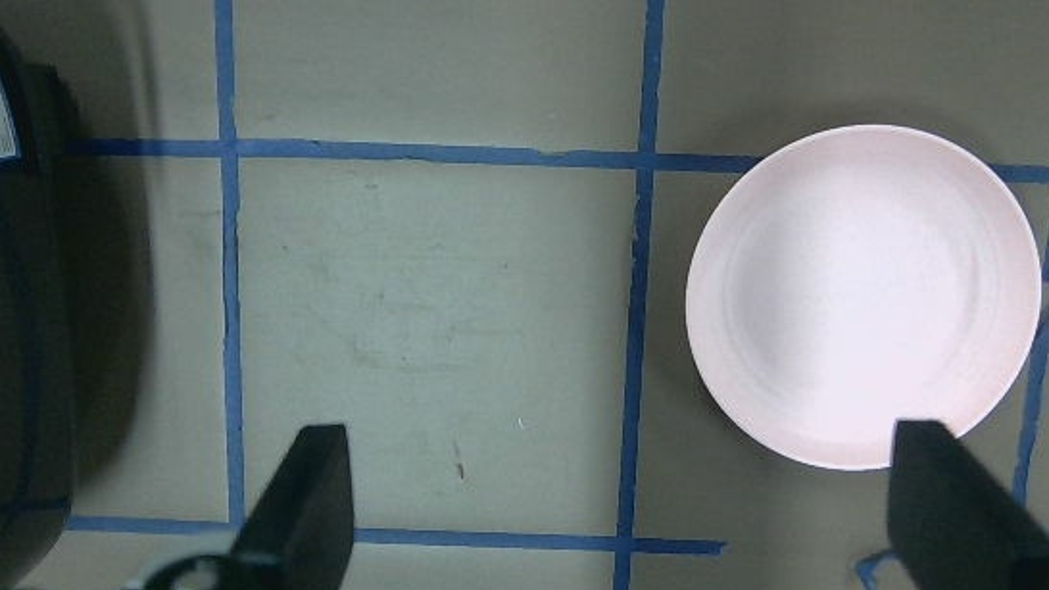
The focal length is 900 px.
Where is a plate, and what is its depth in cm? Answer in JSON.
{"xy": [865, 279], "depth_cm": 51.7}
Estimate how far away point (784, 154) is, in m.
0.48
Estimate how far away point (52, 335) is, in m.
0.45
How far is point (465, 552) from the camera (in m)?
0.55
